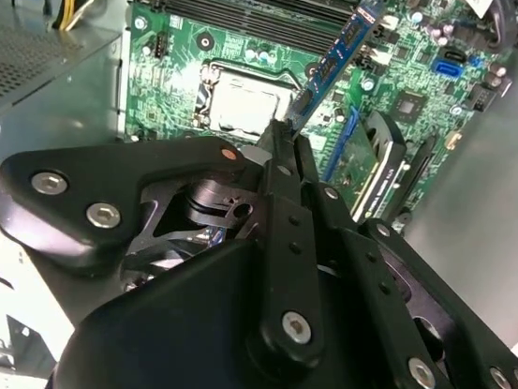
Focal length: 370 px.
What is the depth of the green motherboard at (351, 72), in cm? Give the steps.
Actual size ≈ 24.1 cm
Opposite edges: (135, 1), (475, 113)
Apparent size = √((475 − 135)² + (113 − 1)²) = 358 px
Distance from the camera = focal length × actual size ÷ apparent size = 370 × 24.1 ÷ 358 = 24.9 cm
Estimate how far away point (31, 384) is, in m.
0.196
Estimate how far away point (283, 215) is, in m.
0.096
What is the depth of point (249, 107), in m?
0.263
